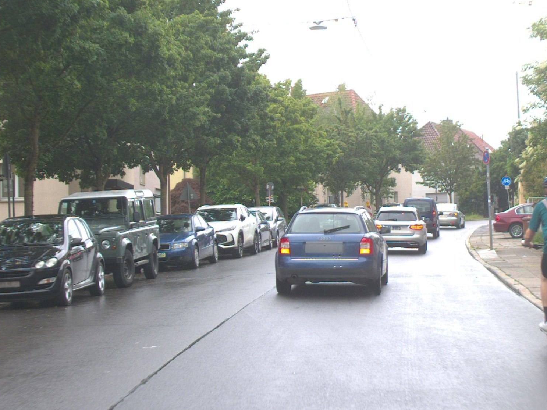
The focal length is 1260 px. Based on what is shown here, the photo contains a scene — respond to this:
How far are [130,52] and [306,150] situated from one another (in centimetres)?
3617

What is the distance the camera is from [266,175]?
208 feet

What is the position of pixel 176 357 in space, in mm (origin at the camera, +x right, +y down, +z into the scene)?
(-949, 1488, 12382)

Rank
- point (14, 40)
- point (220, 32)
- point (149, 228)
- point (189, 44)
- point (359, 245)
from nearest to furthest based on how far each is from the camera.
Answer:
1. point (359, 245)
2. point (14, 40)
3. point (149, 228)
4. point (189, 44)
5. point (220, 32)

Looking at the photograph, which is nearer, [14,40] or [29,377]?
[29,377]

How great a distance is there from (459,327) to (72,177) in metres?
22.8

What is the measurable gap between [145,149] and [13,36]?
47.8 ft

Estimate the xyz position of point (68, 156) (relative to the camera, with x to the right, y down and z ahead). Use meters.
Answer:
(-5.31, -1.26, 32.67)

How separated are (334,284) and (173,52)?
955 cm

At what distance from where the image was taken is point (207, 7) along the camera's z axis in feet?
139

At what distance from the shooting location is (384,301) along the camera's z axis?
19.5 meters

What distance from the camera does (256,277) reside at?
85.6ft

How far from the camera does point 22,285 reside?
19656 mm

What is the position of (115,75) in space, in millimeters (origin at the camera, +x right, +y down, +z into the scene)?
(-3452, -2808, 27602)

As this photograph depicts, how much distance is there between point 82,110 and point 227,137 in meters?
12.1

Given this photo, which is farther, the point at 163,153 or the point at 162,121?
the point at 163,153

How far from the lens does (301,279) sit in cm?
1968

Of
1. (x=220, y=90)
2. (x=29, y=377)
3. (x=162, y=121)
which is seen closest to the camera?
(x=29, y=377)

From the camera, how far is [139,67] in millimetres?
28045

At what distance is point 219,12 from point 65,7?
2040cm

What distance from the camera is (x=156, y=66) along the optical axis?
28.5 metres

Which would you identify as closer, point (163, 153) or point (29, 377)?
point (29, 377)

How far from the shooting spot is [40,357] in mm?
13114
